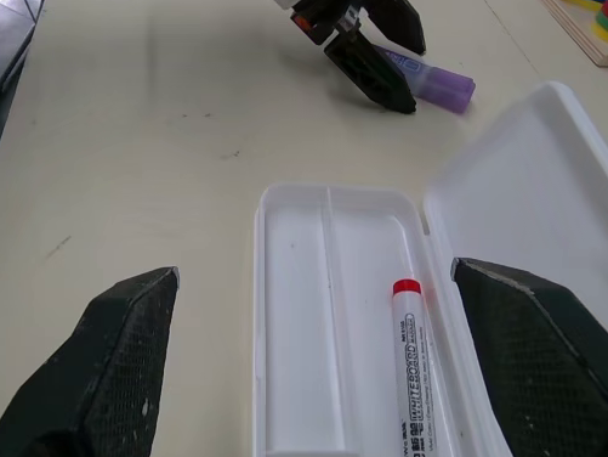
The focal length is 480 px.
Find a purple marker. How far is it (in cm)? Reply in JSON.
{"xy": [445, 89], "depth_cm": 33.0}
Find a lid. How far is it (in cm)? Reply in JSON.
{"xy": [538, 198], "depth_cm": 19.5}
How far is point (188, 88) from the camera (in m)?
0.323
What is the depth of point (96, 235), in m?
0.245
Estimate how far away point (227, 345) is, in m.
0.216
